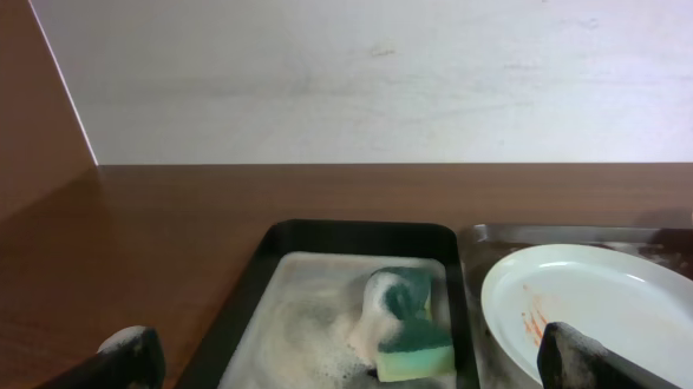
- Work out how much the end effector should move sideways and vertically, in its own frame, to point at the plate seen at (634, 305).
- right by 238 mm; down by 139 mm
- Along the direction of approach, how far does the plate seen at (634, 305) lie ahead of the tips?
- about 182 mm
